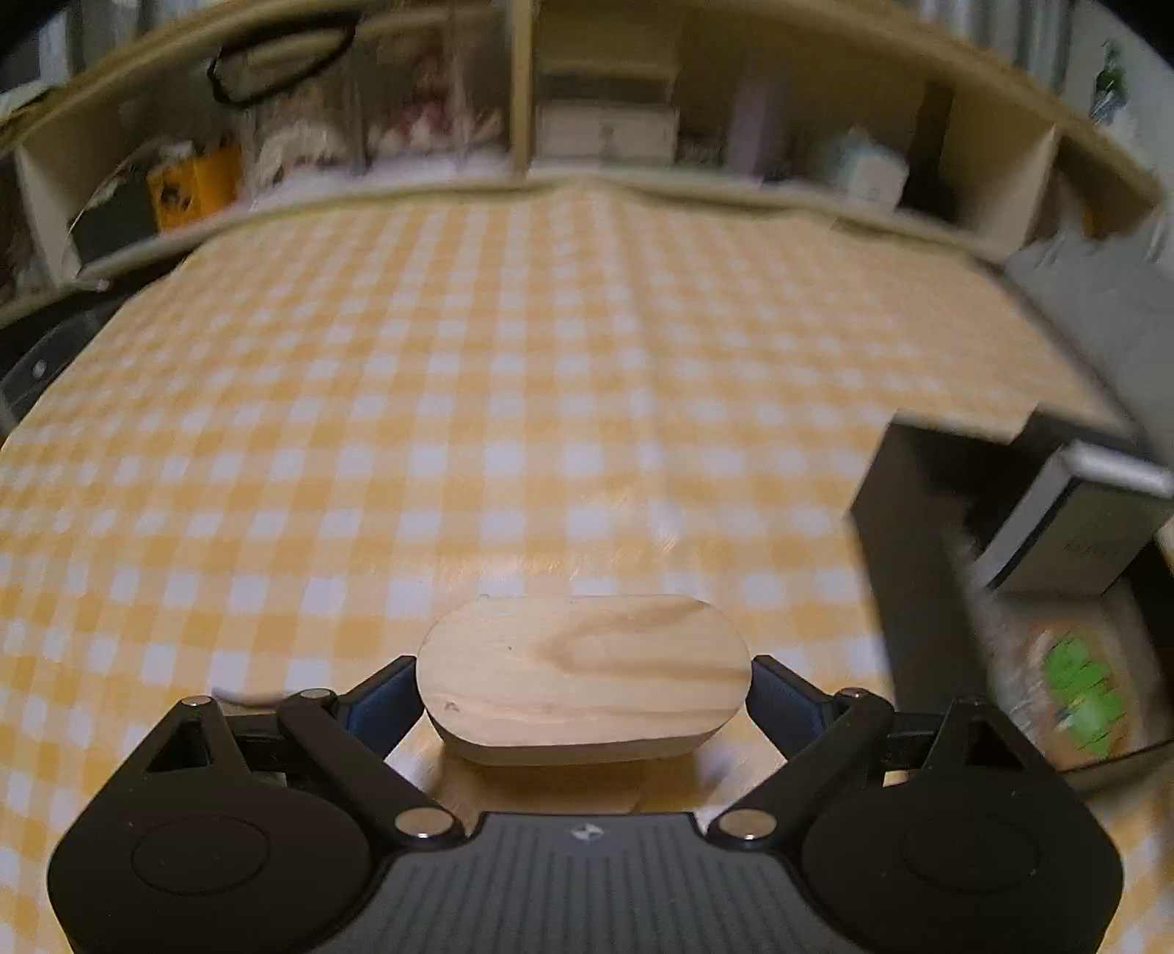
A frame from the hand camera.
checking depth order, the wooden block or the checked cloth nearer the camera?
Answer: The wooden block.
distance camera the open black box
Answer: 20.3 centimetres.
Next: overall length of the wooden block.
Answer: 8.0 centimetres.
